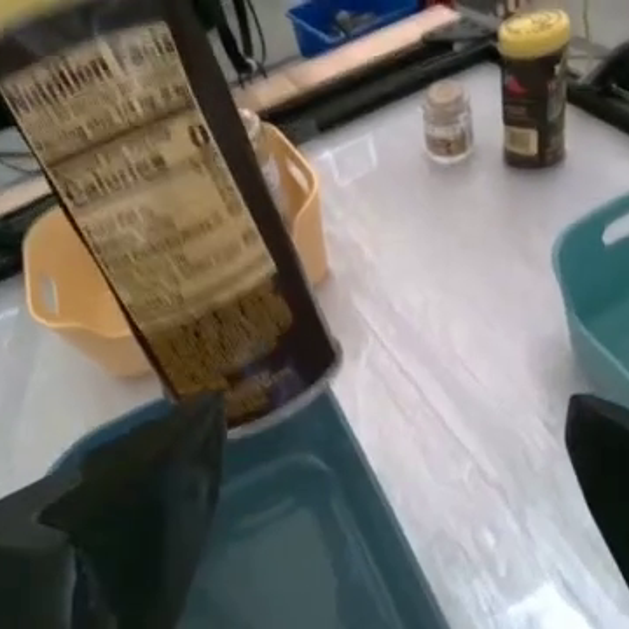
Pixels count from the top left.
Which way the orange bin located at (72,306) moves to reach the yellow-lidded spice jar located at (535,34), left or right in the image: right.
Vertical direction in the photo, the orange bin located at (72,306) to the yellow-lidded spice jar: up.
